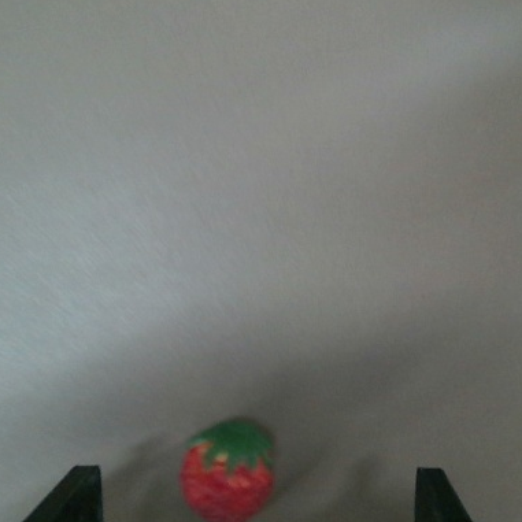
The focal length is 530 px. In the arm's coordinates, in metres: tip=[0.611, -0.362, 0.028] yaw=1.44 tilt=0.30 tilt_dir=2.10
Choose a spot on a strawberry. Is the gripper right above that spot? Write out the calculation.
Strawberry: pixel (226, 477)
Where the gripper would land: (254, 470)
Gap right in the picture ≈ -0.009 m
Gap up in the picture ≈ -0.001 m
Picture right, in the arm's axes = (cos(yaw), sin(yaw)) = (cos(1.44), sin(1.44)) = (0.130, 0.991)
Picture up, in the arm's axes = (-sin(yaw), cos(yaw)) = (-0.991, 0.130)
Move = gap right * picture right + gap up * picture up = -0.009 * (0.130, 0.991) + (-0.001) * (-0.991, 0.130) = (0.000, -0.009) m
Target = tip + move = (0.611, -0.362) + (0.000, -0.009) = (0.611, -0.371) m
Distance to move = sqrt(0.000^2 + (-0.009)^2) = 0.009 m
Lined up (within 0.02 m)? 0.009 < 0.02, so yes
